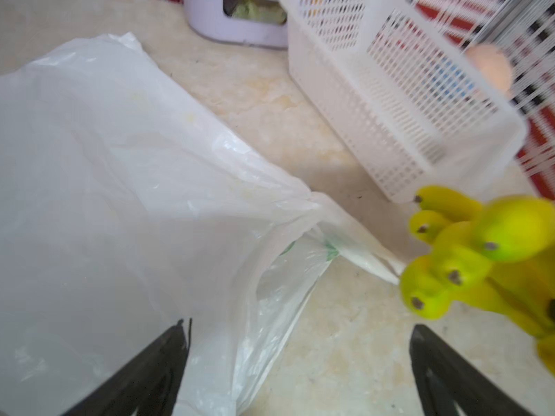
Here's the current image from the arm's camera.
> Find the distance between the surface at [103, 228] and the surface at [256, 362]. I need it in cm. A rough figure will do.
19 centimeters.
> The surface at [339, 270] nearer to the lens than the surface at [256, 362]? Answer yes or no.
No.
> Of the surface at [539, 139] and the surface at [424, 64], which one is farther from the camera?
The surface at [539, 139].
> What is the Euclidean distance between the surface at [539, 139] and the surface at [446, 337]? I need it in cm. A rough figure will do.
54 centimeters.
> Along the viewing direction, how far away is the surface at [103, 228]? I need it in cm. A rough figure will do.
25 centimeters.
> Work out how far the surface at [371, 104] is from the surface at [339, 270]. I need it in cm. A rough figure will do.
19 centimeters.
> Along the viewing direction, how far away is the surface at [446, 337]? I need it in cm. A rough figure will do.
28 centimeters.
